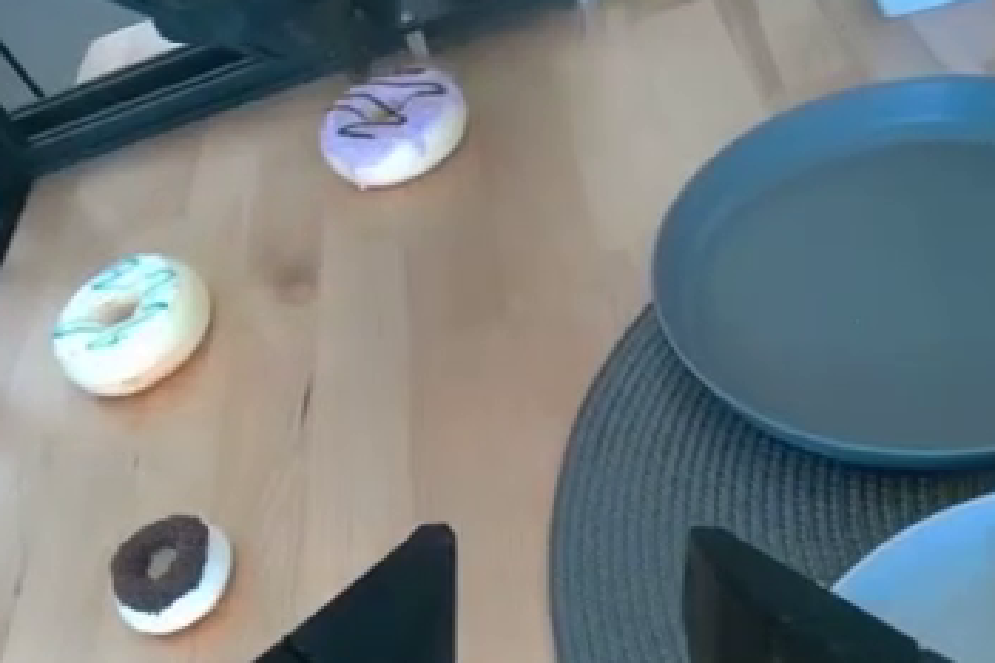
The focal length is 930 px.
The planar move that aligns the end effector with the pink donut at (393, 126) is 0.06m to the left and 0.04m up.
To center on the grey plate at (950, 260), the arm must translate right.
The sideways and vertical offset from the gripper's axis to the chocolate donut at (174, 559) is 0.14m to the left and 0.12m down.
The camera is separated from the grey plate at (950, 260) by 0.36m.
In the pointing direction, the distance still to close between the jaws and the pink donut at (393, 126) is 0.44m.
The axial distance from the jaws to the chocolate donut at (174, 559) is 0.24m.
